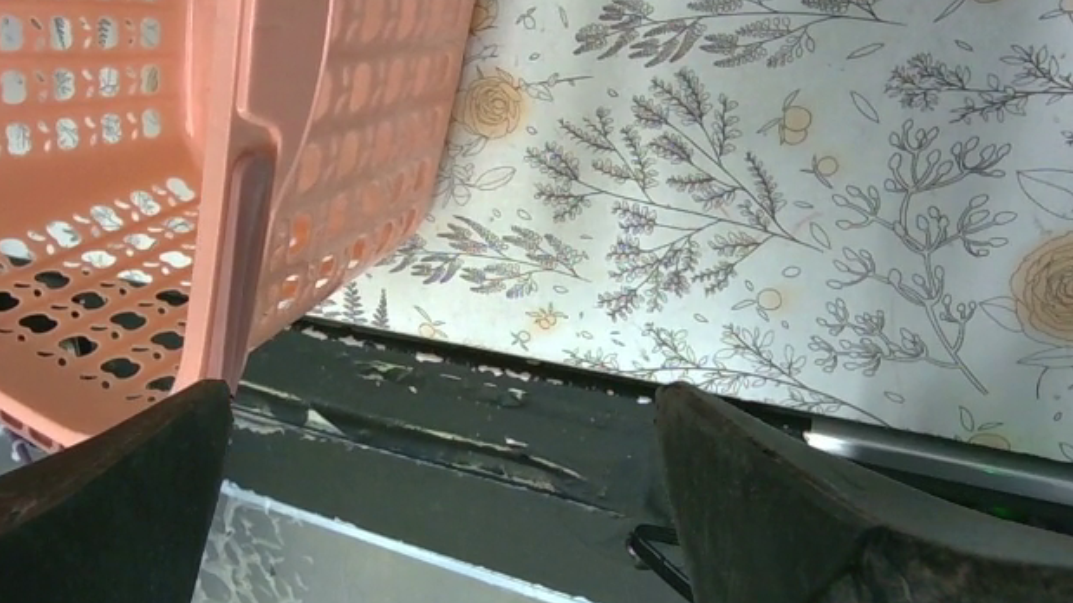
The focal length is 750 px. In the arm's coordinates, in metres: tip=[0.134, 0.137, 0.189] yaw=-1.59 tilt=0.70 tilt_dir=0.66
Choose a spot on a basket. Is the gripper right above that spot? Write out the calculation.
Basket: pixel (129, 70)
Spot straight below the gripper: (662, 215)
Offset right in the image ≈ -0.247 m
Offset up in the image ≈ 0.055 m
Image right, in the arm's axes = (cos(yaw), sin(yaw)) = (cos(-1.59), sin(-1.59)) = (-0.019, -1.000)
Image up, in the arm's axes = (-sin(yaw), cos(yaw)) = (1.000, -0.019)
Move = offset right × image right + offset up × image up = -0.247 × (-0.019, -1.000) + 0.055 × (1.000, -0.019) = (0.060, 0.246) m
Target = tip + move = (0.134, 0.137) + (0.060, 0.246) = (0.194, 0.383) m
Distance to move = √(0.060² + 0.246²) = 0.253 m
Lined up (within 0.02 m)? 0.253 ≥ 0.02, so no
